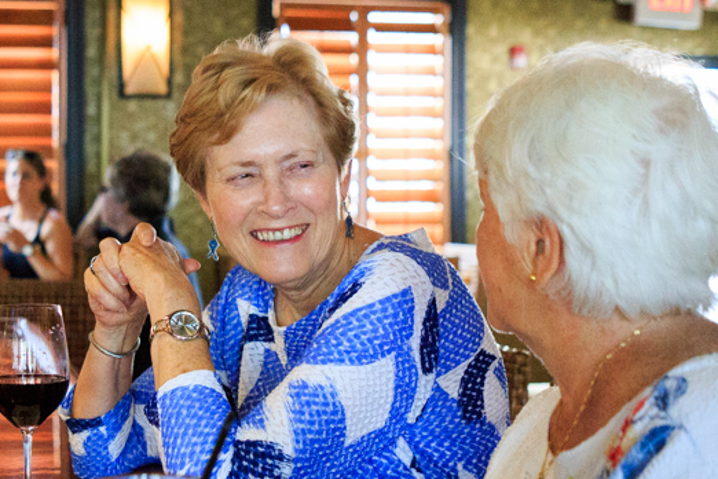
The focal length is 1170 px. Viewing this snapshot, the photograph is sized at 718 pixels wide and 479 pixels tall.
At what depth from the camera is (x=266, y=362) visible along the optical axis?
1.85 metres

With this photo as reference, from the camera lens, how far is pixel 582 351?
1175 millimetres

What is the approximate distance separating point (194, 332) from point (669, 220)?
0.68 m

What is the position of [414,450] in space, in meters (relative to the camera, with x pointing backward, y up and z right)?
(-1.59, -0.28, 0.07)

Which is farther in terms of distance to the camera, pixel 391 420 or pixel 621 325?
pixel 391 420

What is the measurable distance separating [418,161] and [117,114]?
83.3 inches

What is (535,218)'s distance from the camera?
115 cm

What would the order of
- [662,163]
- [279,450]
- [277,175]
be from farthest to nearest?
[277,175]
[279,450]
[662,163]

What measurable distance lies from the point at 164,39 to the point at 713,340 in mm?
6576

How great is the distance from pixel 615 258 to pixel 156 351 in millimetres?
664

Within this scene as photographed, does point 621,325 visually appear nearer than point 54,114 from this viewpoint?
Yes

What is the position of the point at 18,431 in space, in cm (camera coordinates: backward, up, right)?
(-185, -31, -54)

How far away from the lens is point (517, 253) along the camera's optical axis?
1.19m

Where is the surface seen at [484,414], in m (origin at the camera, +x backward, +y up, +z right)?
(-1.64, -0.24, 0.17)

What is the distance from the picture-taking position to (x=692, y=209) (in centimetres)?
109

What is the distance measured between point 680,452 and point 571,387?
0.26m

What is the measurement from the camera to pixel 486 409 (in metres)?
1.65

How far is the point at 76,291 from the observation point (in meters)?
3.50

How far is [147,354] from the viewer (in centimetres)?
181

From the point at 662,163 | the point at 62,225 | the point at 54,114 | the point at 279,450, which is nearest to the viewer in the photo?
the point at 662,163

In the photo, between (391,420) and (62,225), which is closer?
(391,420)

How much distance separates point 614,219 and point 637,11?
7.39 m

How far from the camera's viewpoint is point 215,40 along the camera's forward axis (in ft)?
24.8
